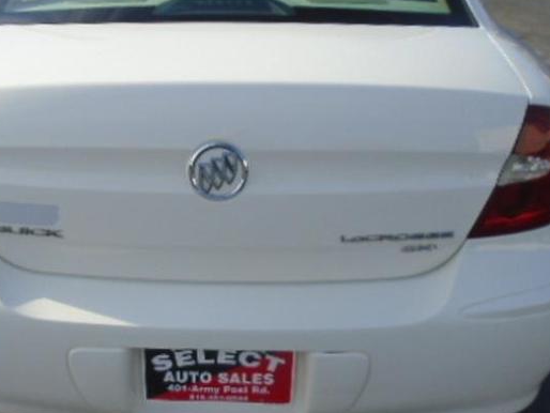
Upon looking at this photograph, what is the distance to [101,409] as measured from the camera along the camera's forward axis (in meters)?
1.90

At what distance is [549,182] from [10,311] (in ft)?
4.27

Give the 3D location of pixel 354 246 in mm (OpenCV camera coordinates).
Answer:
(179, 91, 1853)

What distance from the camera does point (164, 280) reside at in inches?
73.1

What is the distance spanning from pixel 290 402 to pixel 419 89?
789 millimetres

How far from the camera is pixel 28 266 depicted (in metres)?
1.86

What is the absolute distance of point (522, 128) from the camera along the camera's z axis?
6.21ft

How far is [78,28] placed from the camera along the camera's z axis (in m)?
2.20

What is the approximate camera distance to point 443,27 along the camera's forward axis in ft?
7.62

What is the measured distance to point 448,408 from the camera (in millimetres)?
1990

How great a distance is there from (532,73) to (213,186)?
878 mm

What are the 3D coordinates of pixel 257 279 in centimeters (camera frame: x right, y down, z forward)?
(-4, 17, 187)

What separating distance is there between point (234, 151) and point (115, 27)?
0.68 m

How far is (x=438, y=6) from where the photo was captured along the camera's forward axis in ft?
8.23

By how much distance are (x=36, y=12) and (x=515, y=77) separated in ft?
4.52

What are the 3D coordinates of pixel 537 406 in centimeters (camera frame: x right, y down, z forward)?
(88, 67, 278)

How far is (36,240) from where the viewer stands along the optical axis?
1.83 meters
